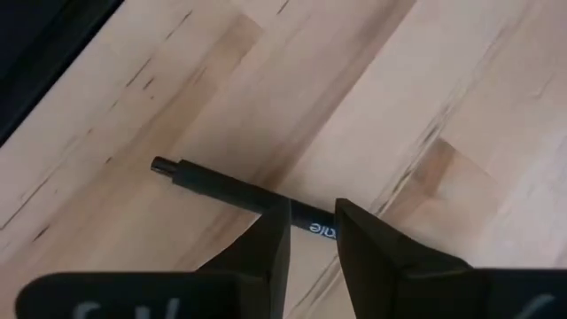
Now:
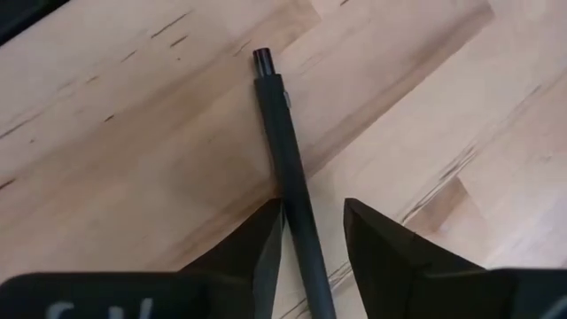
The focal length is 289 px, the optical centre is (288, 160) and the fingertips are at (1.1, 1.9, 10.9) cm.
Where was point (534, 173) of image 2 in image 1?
[526, 114]
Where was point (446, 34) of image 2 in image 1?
[386, 10]
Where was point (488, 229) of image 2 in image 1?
[491, 182]
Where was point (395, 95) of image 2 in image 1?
[352, 76]
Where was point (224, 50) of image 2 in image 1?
[187, 80]
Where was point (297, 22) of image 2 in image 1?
[243, 39]
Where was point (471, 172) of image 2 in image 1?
[454, 129]
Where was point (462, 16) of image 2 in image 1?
out of view
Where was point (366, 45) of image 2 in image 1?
[311, 40]
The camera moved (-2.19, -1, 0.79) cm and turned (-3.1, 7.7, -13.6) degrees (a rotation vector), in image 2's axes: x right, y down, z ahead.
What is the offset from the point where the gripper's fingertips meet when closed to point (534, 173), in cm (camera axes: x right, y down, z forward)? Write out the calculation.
Same point in image 1: (526, 114)
Lens distortion: small
Corrected for the turn = (526, 114) rotated by (3.1, -7.7, 13.6) degrees = (473, 151)
Shift in x = 473 - 534 = -61 px
Pixels from centre = 473 - 288 = 185 px
Depth = (focal length * move right - pixels from centre * move ahead) / shift = (289 * (-2.19) - 185 * 0.79) / (-61) = (-632.91 - 146.15) / (-61) = -779.06 / (-61) = 12.8 cm
Right of the camera = (x - centre x) * depth / focal length = (534 - 288) * 12.8 / 289 = 10.9 cm
Down from the camera = (y - centre y) * depth / focal length = (173 - 160) * 12.8 / 289 = 0.6 cm
From the fingertips = (right, down, depth) - fingertips = (10.9, 0.6, 12.8) - (1.1, 1.9, 10.9) = (9.8, -1.3, 1.9) cm
Would closing now pinch that exact spot? no
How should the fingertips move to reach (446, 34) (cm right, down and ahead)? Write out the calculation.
Same point in image 1: (386, 10)
Lens distortion: small
Corrected for the turn = (386, 10) rotated by (3.1, -7.7, 13.6) degrees = (380, 19)
Shift in x = 380 - 446 = -66 px
Pixels from centre = 380 - 288 = 92 px
Depth = (focal length * move right - pixels from centre * move ahead) / shift = (289 * (-2.19) - 92 * 0.79) / (-66) = (-632.91 - 72.68) / (-66) = -705.59 / (-66) = 10.7 cm
Right of the camera = (x - centre x) * depth / focal length = (446 - 288) * 10.7 / 289 = 5.8 cm
Down from the camera = (y - centre y) * depth / focal length = (34 - 160) * 10.7 / 289 = -4.7 cm
From the fingertips = (right, down, depth) - fingertips = (5.8, -4.7, 10.7) - (1.1, 1.9, 10.9) = (4.7, -6.6, -0.2) cm
Would closing now pinch that exact spot? no
